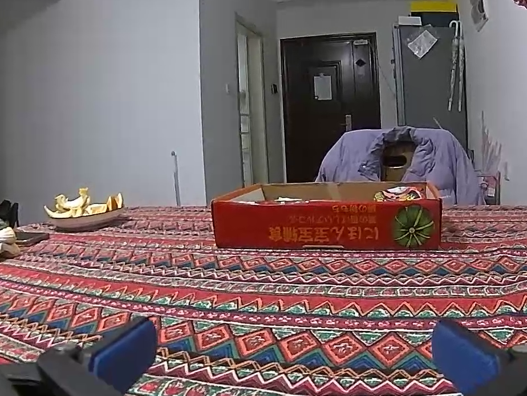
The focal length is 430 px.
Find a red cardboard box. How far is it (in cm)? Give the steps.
Position in the image: (331, 214)
Endpoints: (212, 215), (441, 215)
Apparent size = 441 − 212 = 229 px
True size ≈ 32.1 cm
Depth = focal length × true size ÷ apparent size = 430 × 32.1 ÷ 229 = 60.3 cm
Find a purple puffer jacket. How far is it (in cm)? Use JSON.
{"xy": [438, 163], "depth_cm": 141.7}
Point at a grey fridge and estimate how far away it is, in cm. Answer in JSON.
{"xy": [429, 55], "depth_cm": 300.5}
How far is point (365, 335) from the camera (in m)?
0.328
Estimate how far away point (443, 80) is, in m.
3.030
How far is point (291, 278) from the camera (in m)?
0.480
